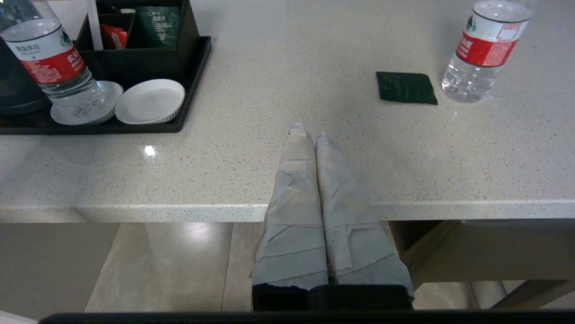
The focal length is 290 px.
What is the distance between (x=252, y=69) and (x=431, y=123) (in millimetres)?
300

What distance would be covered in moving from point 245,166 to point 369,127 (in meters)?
0.182

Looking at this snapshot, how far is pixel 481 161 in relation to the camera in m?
0.360

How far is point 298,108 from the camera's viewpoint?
436 millimetres

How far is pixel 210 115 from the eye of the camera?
43.2 cm

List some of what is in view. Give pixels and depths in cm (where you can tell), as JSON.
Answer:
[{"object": "flat dark green sachet", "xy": [406, 87], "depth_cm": 45.2}, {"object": "clear red-capped water bottle", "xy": [483, 50]}]

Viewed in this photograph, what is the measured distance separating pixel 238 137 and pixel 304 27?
1.036ft

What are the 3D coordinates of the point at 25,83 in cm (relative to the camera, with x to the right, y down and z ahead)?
(-37.2, -11.4, 40.3)

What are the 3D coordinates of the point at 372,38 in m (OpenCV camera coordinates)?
(0.161, -0.240, 0.551)

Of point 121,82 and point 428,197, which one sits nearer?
point 428,197

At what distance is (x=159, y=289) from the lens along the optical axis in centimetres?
105.2

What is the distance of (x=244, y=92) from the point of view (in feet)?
1.519

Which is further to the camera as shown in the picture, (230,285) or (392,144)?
(230,285)

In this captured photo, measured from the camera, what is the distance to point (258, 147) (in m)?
0.392

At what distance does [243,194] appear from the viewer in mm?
348

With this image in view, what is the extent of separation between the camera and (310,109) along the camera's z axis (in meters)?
0.435

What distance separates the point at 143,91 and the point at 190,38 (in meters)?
0.123

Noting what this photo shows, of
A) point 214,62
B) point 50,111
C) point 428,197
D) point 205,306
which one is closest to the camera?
point 428,197
